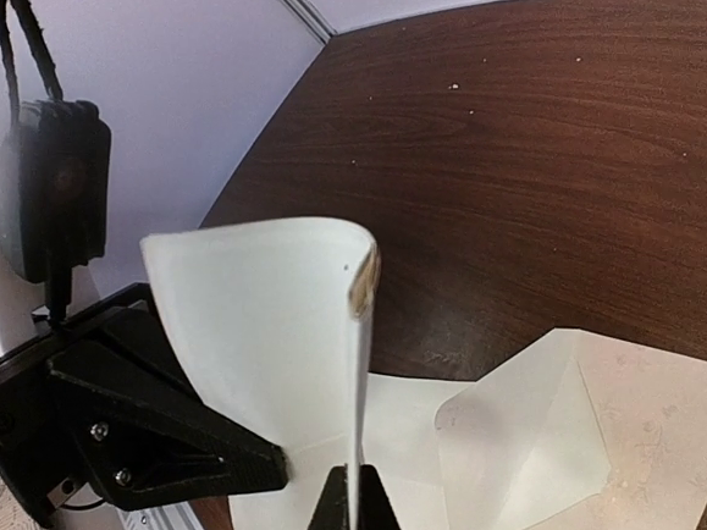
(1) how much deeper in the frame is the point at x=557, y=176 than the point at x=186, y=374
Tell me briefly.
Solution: That's about 6.9 inches.
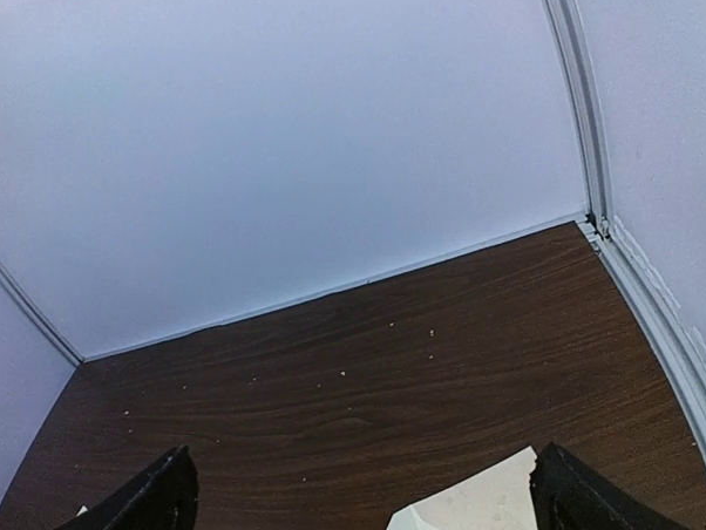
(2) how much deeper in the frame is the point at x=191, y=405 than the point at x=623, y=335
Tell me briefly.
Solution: That's about 7.9 inches.
